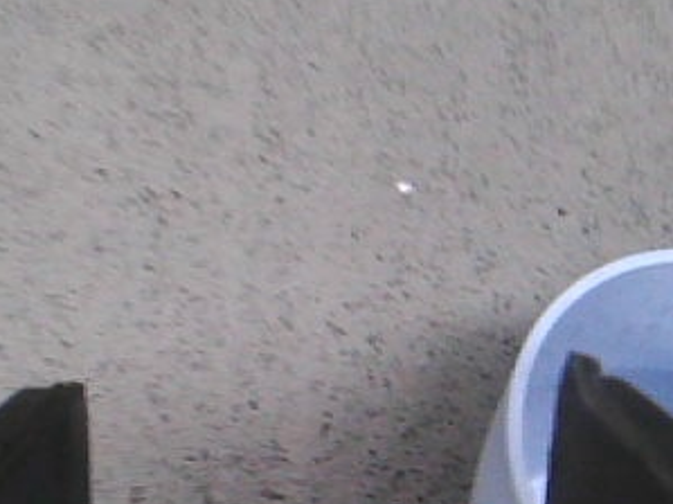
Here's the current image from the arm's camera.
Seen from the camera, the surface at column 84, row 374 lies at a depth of 304 mm.
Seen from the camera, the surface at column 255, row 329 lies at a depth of 314 mm.
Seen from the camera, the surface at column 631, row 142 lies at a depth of 351 mm.
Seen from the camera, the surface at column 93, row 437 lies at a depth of 297 mm.
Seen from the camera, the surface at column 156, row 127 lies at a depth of 343 mm.
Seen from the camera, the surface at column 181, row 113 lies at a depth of 346 mm.
